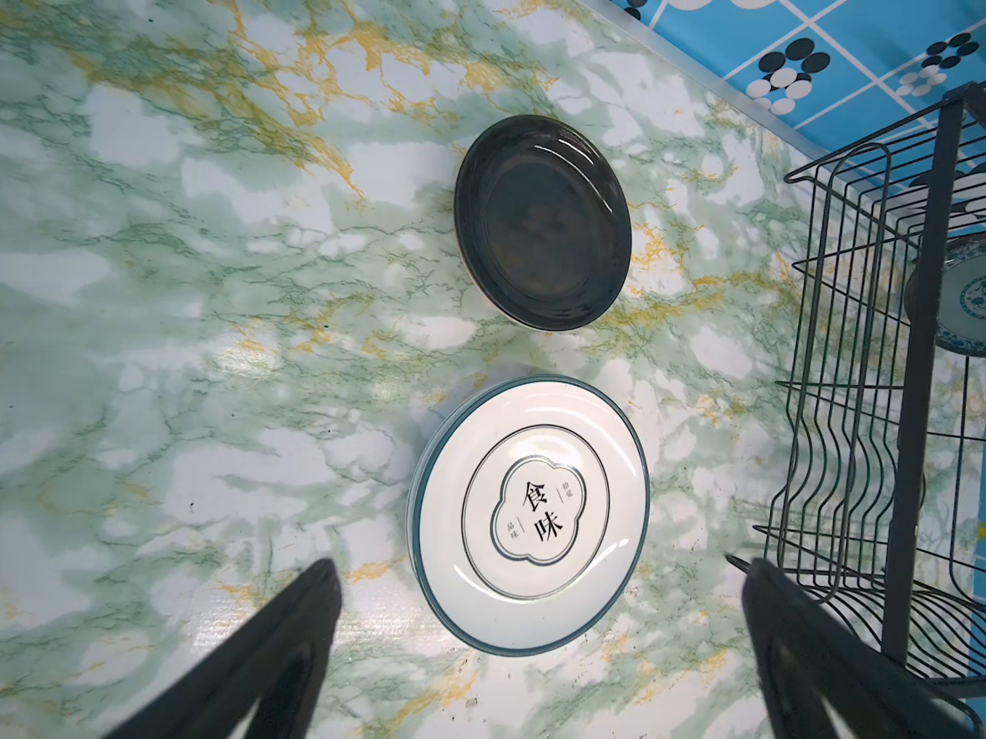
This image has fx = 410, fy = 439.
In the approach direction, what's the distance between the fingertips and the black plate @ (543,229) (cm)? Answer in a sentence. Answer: For the fingertips to be even with the black plate @ (543,229), the arm must advance 26.7 cm.
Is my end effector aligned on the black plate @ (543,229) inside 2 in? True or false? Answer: True.
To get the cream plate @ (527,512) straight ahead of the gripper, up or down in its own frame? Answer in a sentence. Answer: For pointing at the cream plate @ (527,512), the required vertical shift in gripper coordinates is down.
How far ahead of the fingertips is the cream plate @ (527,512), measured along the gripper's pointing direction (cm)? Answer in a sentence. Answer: The along-axis distance from the fingertips to the cream plate @ (527,512) works out to 15.7 cm.
